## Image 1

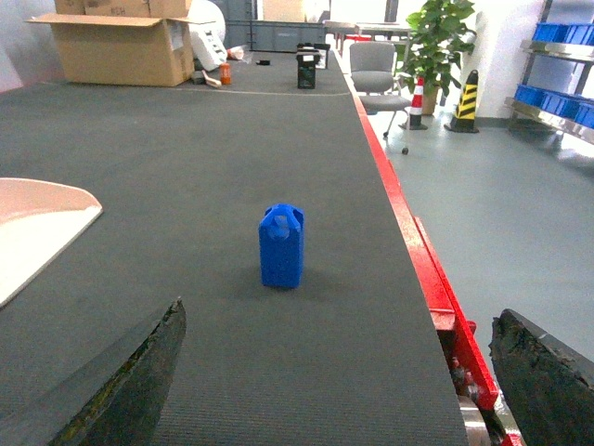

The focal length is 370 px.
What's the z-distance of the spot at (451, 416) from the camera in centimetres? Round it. 31 cm.
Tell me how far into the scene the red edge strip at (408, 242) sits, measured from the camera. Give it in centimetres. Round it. 55 cm.
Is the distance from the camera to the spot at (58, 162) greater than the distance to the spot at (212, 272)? Yes.
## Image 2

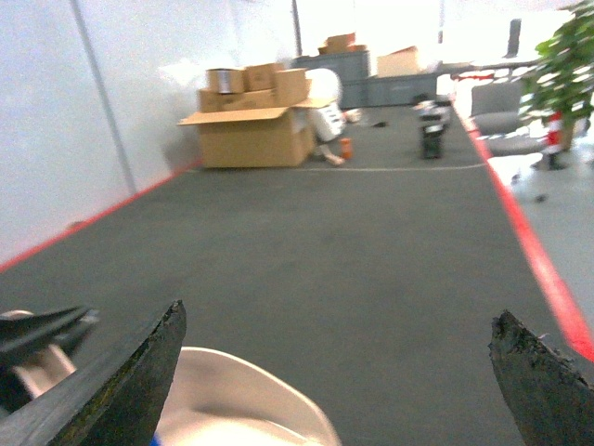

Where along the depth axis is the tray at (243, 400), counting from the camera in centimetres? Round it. 29 cm.
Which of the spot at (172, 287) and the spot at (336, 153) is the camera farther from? The spot at (336, 153).
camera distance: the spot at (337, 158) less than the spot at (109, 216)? No.
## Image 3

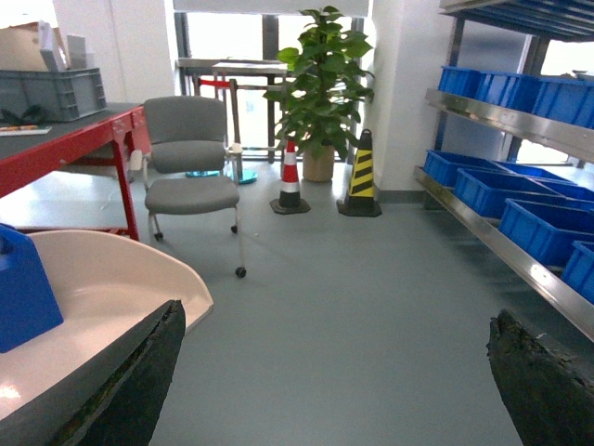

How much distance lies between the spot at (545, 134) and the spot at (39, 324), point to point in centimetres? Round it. 179 cm.
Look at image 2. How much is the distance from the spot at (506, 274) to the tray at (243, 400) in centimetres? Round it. 62 cm.
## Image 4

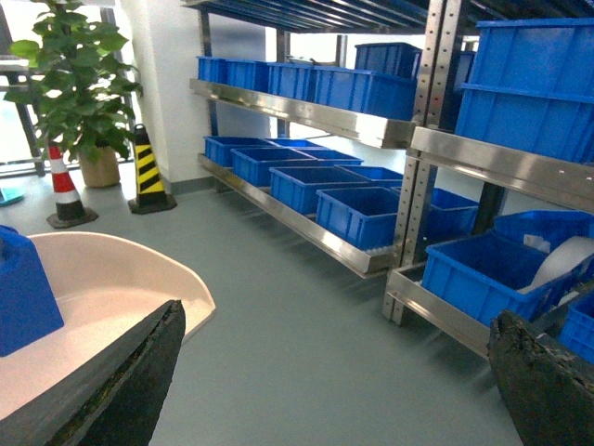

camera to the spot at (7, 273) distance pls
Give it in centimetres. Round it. 26 cm.
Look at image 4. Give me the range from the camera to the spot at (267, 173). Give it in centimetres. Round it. 233 cm.
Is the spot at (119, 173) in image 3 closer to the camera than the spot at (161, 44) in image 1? No.
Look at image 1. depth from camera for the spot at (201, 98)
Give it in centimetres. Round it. 135 cm.
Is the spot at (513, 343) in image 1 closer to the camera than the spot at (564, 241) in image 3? Yes.
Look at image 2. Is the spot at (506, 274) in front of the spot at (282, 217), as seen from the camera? Yes.
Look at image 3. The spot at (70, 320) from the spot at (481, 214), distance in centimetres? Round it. 212 cm.
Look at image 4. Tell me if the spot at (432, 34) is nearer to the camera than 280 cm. Yes.
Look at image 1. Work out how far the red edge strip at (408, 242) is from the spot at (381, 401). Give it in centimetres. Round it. 28 cm.
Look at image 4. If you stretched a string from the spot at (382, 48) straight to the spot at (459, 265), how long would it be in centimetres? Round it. 120 cm.
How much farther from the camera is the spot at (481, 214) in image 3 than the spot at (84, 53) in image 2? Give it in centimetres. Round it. 82 cm.
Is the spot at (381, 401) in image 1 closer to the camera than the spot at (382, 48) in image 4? Yes.
